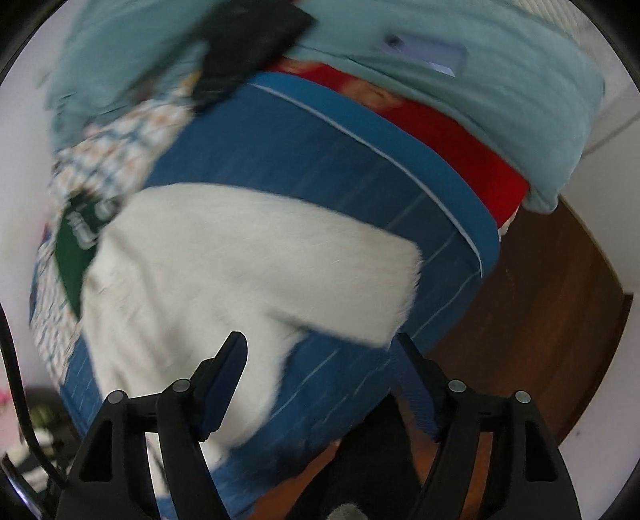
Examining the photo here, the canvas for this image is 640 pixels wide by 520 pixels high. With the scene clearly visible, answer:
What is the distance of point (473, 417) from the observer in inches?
2.26

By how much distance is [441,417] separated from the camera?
0.063 metres
